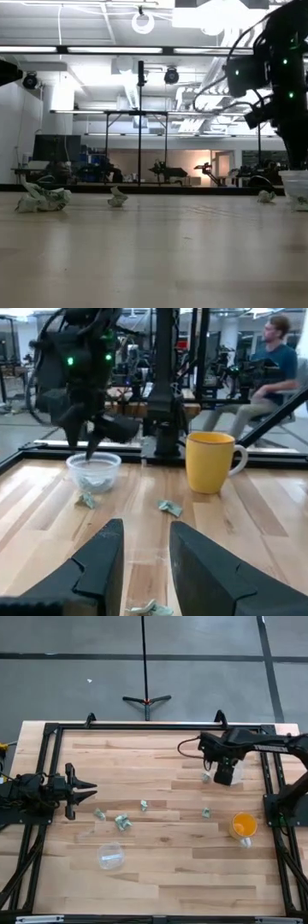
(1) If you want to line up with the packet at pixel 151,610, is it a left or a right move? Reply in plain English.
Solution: Confirmed: right.
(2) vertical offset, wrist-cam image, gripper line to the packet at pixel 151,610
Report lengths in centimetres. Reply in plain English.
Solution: 17.5 cm down in the tool frame.
